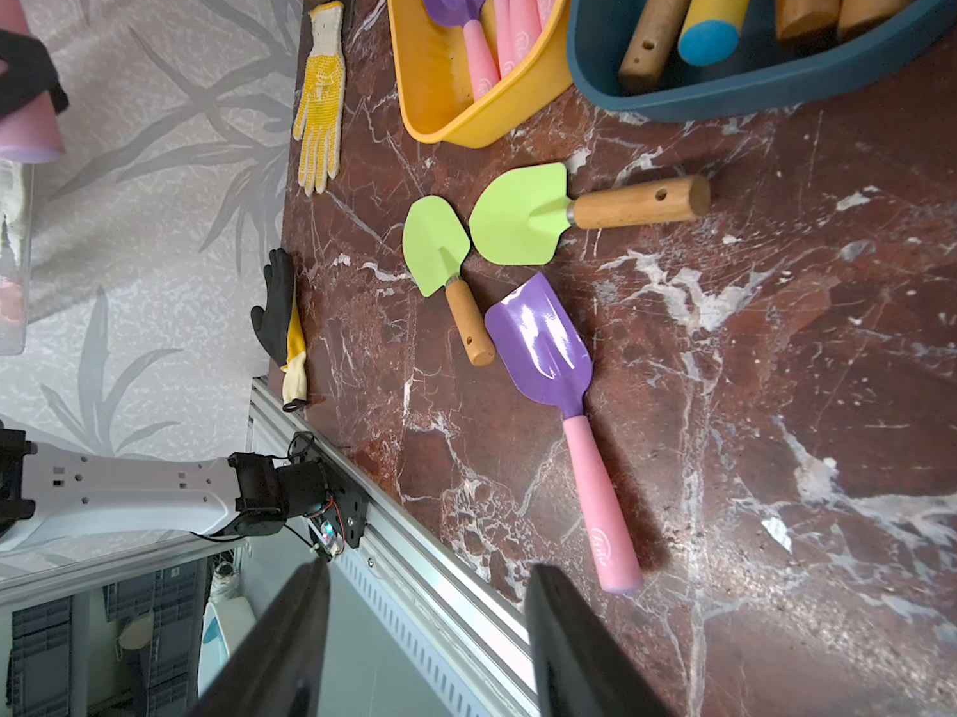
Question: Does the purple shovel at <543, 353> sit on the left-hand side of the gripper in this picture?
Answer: nope

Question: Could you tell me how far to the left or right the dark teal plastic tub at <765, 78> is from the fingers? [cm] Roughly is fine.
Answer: 14 cm right

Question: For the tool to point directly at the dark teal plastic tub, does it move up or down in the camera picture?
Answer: up

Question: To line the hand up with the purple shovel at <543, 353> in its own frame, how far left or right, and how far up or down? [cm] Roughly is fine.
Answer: 9 cm right, 7 cm down

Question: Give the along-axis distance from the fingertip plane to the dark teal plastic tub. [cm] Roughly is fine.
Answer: approx. 15 cm

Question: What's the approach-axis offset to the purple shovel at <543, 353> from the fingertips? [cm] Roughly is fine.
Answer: approx. 23 cm

